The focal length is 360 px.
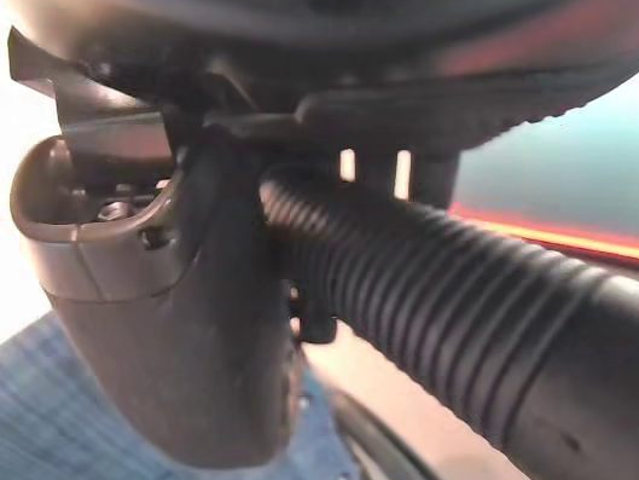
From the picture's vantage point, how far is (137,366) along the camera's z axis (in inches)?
2.69

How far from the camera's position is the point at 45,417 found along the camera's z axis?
0.090 meters

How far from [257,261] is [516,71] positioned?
0.174 feet

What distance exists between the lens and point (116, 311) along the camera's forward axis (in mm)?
61

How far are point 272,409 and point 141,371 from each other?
0.111 feet

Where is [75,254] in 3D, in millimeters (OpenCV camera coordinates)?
(-37, 2, 56)

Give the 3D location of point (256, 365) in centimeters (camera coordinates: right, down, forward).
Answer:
(-1.4, 2.8, 8.0)

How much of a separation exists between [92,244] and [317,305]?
0.044 meters

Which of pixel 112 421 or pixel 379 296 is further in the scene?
pixel 112 421

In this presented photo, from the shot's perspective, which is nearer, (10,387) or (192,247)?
(192,247)

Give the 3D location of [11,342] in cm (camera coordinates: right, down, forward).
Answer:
(-7.4, 2.5, 8.7)

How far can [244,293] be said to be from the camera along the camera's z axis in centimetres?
7.2

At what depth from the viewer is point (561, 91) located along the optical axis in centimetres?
5.4

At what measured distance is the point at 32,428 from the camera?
88 mm

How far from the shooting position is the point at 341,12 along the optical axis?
4.5 cm

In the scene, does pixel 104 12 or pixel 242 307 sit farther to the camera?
pixel 242 307

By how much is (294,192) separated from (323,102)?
27mm

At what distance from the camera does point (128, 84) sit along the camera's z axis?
56 millimetres

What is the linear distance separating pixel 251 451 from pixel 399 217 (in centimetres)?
7.0

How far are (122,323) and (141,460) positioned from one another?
7.2cm

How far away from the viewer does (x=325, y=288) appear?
0.233 feet
